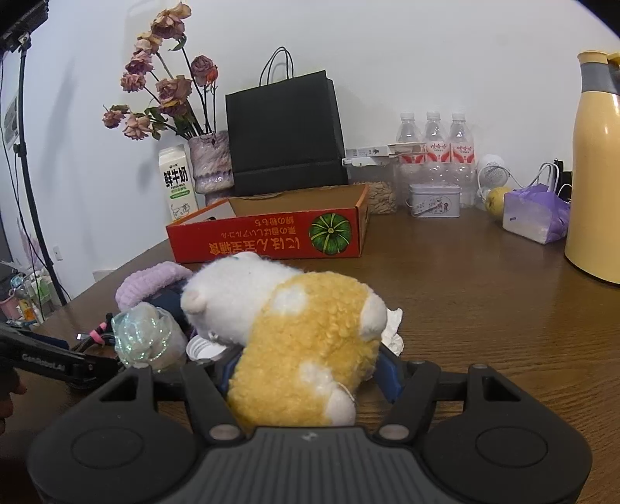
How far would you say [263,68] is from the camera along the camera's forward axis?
23.36 inches

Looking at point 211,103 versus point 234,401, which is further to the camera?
point 211,103

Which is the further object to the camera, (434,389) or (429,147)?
(429,147)

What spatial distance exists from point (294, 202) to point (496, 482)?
614mm

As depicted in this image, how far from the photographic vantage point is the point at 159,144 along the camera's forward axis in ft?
2.487

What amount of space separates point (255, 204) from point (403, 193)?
13.19 inches

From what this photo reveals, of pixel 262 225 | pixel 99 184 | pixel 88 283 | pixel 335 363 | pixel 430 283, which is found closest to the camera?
pixel 335 363

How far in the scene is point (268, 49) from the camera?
0.564 metres

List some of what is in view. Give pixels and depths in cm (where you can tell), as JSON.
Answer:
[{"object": "black paper bag", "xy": [287, 131], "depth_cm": 56.0}, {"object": "purple bag", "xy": [536, 213], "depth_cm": 35.2}, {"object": "small tin", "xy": [434, 199], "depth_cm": 52.2}, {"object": "yellow thermos", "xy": [597, 171]}]

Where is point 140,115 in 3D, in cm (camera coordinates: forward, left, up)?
(51.7, 40.7, 39.3)

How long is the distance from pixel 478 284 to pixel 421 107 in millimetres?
497

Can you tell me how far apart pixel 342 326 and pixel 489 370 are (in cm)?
5.7

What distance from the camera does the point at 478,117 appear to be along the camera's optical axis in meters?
0.521

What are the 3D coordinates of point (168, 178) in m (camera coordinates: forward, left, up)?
(0.615, 0.349, 0.247)

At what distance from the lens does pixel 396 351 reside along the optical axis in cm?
20.2

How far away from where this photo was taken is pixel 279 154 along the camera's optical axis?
58.7cm

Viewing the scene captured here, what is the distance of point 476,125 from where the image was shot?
0.532 m

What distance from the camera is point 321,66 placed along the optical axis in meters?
0.565
